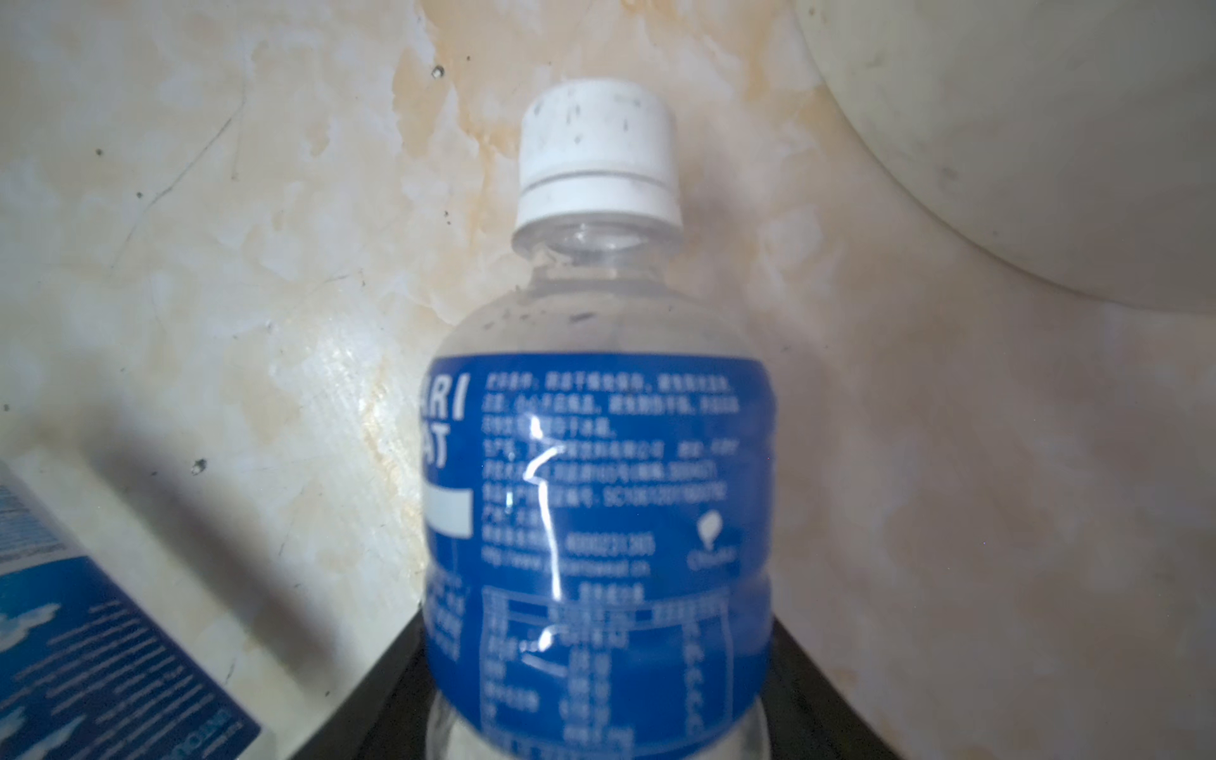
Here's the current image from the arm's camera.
> From this photo, how wide is the white cap?
a) 0.6 inches
b) 0.3 inches
c) 1.1 inches
c
